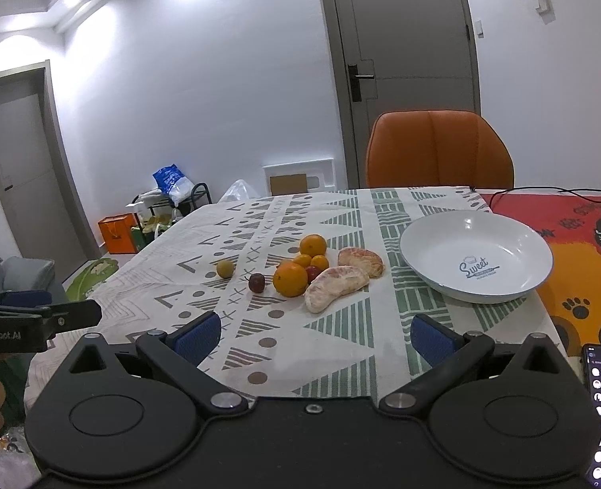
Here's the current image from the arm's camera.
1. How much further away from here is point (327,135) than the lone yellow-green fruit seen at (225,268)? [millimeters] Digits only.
1318
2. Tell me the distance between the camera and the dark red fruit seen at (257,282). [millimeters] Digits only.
374
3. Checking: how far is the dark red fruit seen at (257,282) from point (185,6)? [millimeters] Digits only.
2127
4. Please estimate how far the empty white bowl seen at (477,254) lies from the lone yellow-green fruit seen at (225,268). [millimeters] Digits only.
355
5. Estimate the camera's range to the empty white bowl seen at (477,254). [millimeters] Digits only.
353
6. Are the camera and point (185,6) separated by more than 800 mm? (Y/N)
Y
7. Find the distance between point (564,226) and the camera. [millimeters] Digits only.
381
